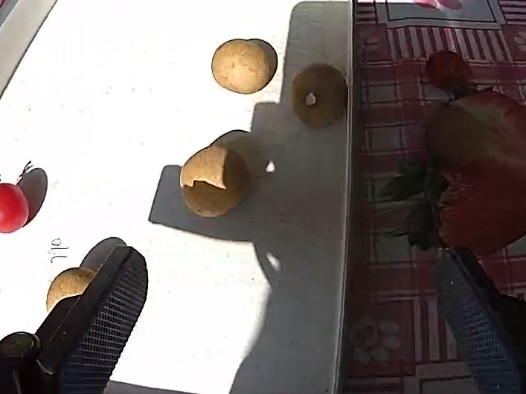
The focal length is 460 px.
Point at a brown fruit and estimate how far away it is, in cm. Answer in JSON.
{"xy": [317, 89], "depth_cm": 19.2}
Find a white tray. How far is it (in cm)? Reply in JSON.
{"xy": [90, 82], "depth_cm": 23.4}
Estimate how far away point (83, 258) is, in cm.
17.5
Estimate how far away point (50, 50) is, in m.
0.256
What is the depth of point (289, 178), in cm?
19.1
